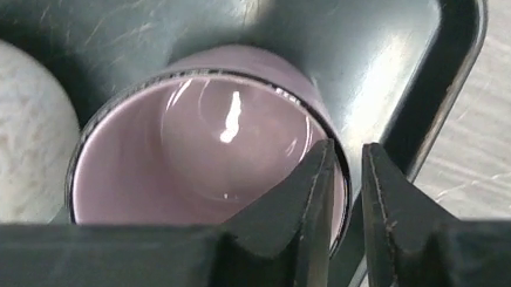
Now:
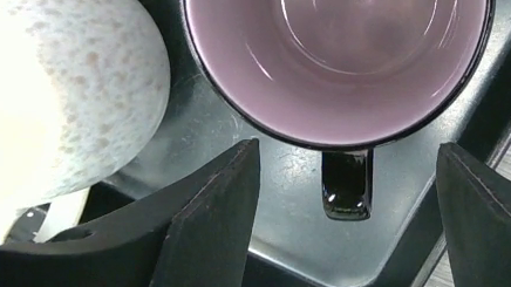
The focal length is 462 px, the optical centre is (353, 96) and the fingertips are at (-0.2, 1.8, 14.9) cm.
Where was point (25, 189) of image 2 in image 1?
out of view
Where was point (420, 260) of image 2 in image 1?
out of view
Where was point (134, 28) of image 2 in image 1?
[42, 99]
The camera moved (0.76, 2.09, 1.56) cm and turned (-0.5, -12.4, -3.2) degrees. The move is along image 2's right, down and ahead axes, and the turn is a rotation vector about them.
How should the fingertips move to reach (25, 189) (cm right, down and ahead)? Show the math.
Same point in image 1: out of view, so can't triangulate
Estimated depth ~ 15.2 cm
Right of the camera ~ -11.0 cm
Down from the camera ~ 3.1 cm
Offset = (right, down, depth) - fingertips = (-11.0, 3.1, 15.2) - (-0.2, 1.8, 14.9) = (-10.8, 1.3, 0.3) cm
Between the fingers? no
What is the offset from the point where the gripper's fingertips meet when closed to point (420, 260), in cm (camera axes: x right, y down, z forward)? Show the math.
Same point in image 1: out of view, so can't triangulate
Estimated depth ~ 22.1 cm
Right of the camera = (x - centre x) * depth / focal length = (420 - 353) * 22.1 / 462 = 3.2 cm
Down from the camera = (y - centre y) * depth / focal length = (260 - 96) * 22.1 / 462 = 7.8 cm
Offset = (right, down, depth) - fingertips = (3.2, 7.8, 22.1) - (-0.2, 1.8, 14.9) = (3.4, 6.0, 7.2) cm
Between the fingers? no
